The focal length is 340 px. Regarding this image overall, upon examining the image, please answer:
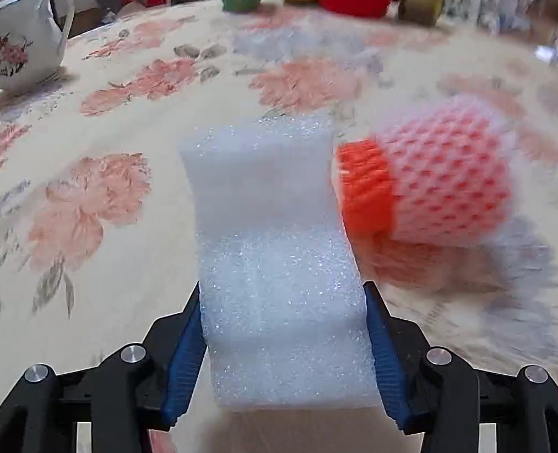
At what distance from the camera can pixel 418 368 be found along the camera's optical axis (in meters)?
0.072

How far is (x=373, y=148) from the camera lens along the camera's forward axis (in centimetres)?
16.2

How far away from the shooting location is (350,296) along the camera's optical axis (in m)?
0.102

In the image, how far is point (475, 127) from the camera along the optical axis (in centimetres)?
14.0

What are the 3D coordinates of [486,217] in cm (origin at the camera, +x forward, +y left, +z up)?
(14.0, -9.8, 0.3)

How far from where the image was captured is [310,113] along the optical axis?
0.921ft

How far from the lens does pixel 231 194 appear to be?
10.9cm

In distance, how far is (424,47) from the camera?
0.434 m

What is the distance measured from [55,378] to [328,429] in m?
0.103

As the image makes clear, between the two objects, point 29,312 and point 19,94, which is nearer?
point 29,312

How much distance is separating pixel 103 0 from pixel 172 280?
13.017 feet

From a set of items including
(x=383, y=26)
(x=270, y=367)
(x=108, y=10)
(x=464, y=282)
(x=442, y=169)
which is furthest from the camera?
(x=108, y=10)

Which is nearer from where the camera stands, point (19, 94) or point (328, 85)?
point (328, 85)

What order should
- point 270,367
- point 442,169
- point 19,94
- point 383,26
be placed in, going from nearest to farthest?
point 270,367 → point 442,169 → point 19,94 → point 383,26

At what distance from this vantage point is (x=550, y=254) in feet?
0.569

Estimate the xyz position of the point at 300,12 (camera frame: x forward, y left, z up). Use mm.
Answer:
(553, -39, 406)

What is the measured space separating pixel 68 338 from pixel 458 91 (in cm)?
42.1

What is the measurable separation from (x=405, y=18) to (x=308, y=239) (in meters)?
0.636

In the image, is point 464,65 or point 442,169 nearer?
point 442,169

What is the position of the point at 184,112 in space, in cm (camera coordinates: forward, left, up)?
(28.7, 8.6, 10.3)

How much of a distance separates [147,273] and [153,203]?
0.178 ft

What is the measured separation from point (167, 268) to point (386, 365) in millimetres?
128

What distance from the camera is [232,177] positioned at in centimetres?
10.9
